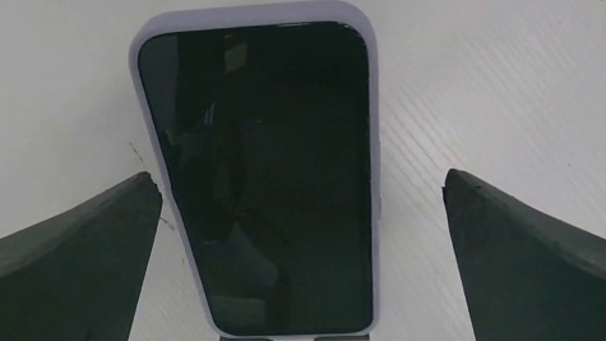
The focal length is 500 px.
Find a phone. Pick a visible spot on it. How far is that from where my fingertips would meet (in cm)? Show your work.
Where the fingertips would meet: pixel (301, 183), depth ≈ 14.9 cm
Phone: pixel (258, 95), depth ≈ 16.0 cm
Forward = object depth - fingertip depth = 16.0 - 14.9 = 1.1 cm
Right of the fingertips ≈ -1.4 cm
Down from the fingertips ≈ -2.7 cm
Total distance = √(forward² + right² + down²) = √(1.1² + (-1.4)² + (-2.7)²) = 3.2 cm
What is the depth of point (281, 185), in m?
0.18
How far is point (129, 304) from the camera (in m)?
0.13
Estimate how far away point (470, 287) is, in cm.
12.8
